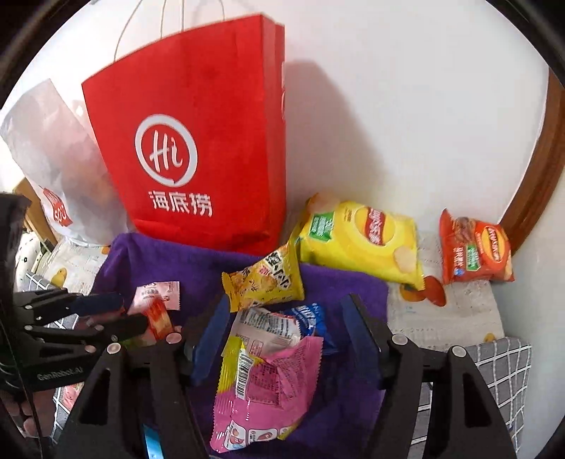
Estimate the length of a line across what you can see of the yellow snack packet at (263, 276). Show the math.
Real size ≈ 8.2 cm
Edges: (223, 284), (299, 270)
Apparent size = √((299 − 223)² + (284 − 270)²) = 77 px
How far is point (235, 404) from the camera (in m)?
0.12
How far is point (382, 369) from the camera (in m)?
0.06
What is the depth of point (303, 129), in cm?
26.2
